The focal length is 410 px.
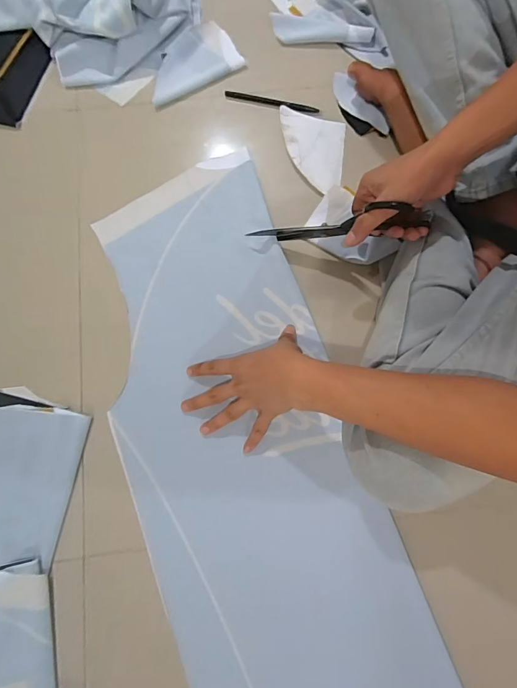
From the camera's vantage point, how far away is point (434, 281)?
413 millimetres

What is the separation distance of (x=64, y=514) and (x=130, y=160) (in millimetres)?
489

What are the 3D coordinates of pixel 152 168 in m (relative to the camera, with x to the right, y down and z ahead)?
(-0.149, -0.261, 0.615)

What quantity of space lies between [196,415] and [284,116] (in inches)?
16.98

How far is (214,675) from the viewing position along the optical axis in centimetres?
47.0

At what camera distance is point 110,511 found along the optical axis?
53.0 cm

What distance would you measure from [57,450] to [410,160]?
1.751ft

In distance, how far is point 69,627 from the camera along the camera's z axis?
50.3 cm

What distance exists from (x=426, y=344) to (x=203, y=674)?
437 millimetres

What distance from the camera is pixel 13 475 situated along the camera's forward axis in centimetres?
53.7

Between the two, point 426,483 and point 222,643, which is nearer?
point 426,483

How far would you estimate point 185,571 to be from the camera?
19.78 inches

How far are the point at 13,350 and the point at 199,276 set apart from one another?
0.27m

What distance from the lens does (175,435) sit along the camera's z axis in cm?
53.3

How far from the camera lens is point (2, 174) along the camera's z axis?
62.0 cm

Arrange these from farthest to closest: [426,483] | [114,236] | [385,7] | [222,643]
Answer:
[114,236], [222,643], [385,7], [426,483]

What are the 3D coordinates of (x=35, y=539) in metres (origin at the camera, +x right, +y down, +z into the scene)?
(-0.255, 0.229, 0.520)

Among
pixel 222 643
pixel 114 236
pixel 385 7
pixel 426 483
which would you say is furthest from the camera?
pixel 114 236

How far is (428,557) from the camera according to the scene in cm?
46.4

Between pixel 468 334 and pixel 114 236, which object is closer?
pixel 468 334

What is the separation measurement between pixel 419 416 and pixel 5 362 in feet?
1.71

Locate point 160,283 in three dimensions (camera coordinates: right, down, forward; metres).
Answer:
(-0.122, -0.081, 0.555)

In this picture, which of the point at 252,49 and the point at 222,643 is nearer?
the point at 222,643
